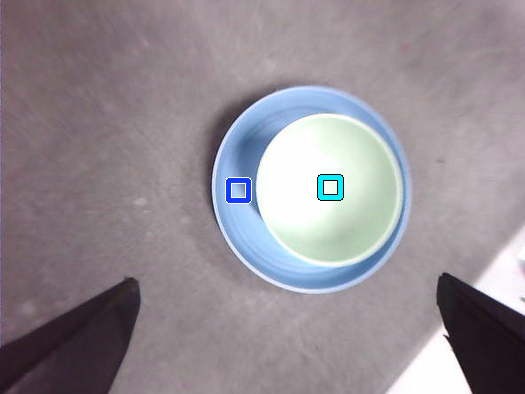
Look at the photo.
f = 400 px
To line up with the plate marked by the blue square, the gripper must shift left.
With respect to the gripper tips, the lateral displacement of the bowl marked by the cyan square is 40 mm right.
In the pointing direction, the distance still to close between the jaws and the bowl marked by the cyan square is 282 mm.
